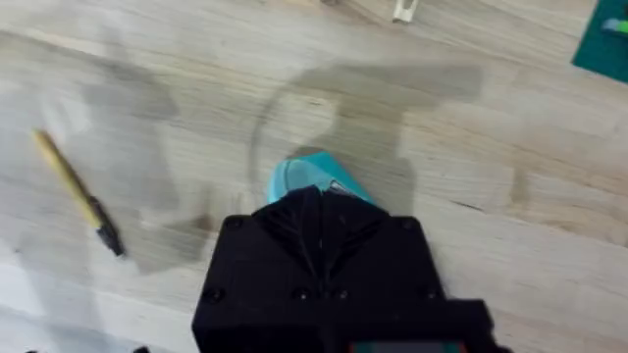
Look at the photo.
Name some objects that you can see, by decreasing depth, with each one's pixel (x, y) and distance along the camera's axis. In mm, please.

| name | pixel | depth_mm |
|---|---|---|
| yellow marker | [92, 210] | 352 |
| green mat | [604, 53] | 314 |
| turquoise plastic object | [321, 170] | 309 |

